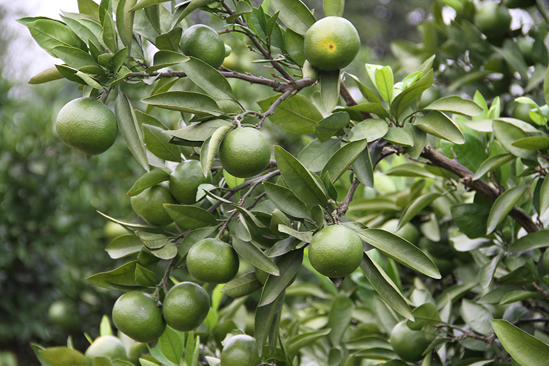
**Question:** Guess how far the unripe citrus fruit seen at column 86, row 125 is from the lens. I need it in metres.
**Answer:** The depth is 0.612 m.

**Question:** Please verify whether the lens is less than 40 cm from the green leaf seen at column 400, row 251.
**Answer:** nope

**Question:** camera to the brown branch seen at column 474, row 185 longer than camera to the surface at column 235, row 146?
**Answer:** yep

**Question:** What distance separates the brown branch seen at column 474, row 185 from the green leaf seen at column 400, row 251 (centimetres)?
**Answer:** roughly 24.9 cm

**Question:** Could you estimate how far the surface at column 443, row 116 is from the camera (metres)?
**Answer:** I'd estimate 0.689 m.

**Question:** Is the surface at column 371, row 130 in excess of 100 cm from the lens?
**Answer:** nope

